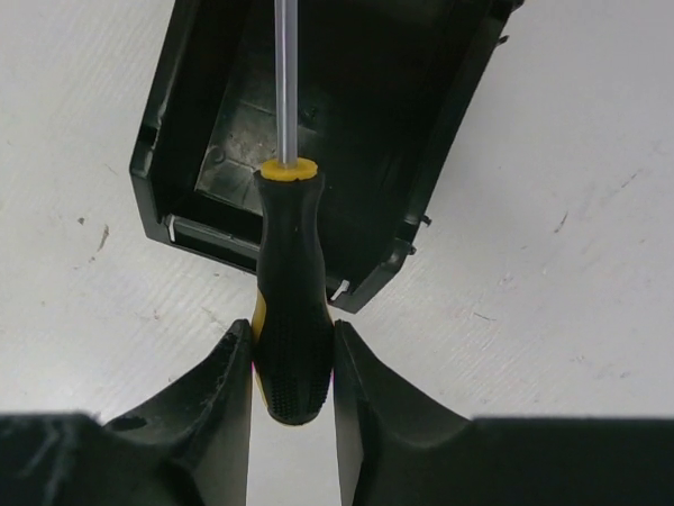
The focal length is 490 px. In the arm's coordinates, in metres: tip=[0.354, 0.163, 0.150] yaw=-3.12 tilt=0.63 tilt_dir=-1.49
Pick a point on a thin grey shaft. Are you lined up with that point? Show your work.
Thin grey shaft: at (284, 80)
Where the gripper would land if lowered straight down: (295, 332)
Gap right in the picture ≈ -0.001 m
Gap up in the picture ≈ 0.070 m
Picture right, in the arm's axes = (cos(yaw), sin(yaw)) = (cos(-3.12), sin(-3.12)) = (-1.000, -0.022)
Picture up, in the arm's axes = (-sin(yaw), cos(yaw)) = (0.022, -1.000)
Move = gap right × picture right + gap up × picture up = -0.001 × (-1.000, -0.022) + 0.070 × (0.022, -1.000) = (0.003, -0.070) m
Goal = tip + move = (0.354, 0.163) + (0.003, -0.070) = (0.357, 0.093) m
Length of the move = √(0.003² + (-0.070)²) = 0.070 m
Lined up (within 0.02 m)? 0.070 ≥ 0.02, so no
